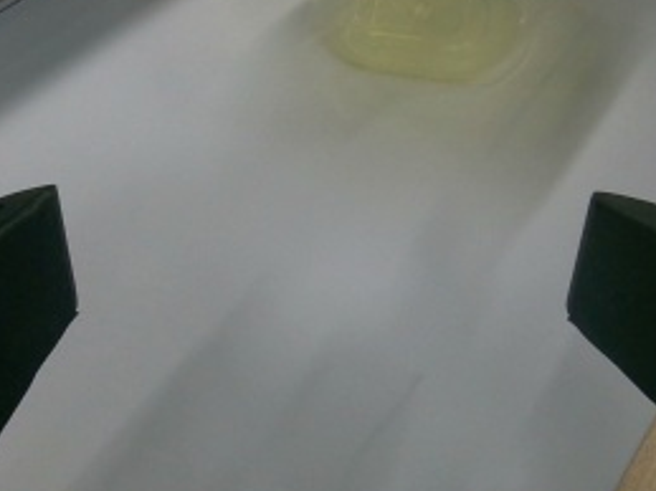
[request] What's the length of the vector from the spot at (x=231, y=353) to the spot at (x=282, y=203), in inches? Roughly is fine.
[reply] about 2 in
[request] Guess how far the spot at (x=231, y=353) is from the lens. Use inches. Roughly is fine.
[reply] about 5 in
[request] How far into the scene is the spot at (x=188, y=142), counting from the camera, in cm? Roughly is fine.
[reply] about 16 cm
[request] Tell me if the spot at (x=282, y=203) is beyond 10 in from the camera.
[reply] no
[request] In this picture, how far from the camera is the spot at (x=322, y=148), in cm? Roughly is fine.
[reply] about 16 cm
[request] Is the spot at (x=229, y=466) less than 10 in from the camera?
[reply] yes
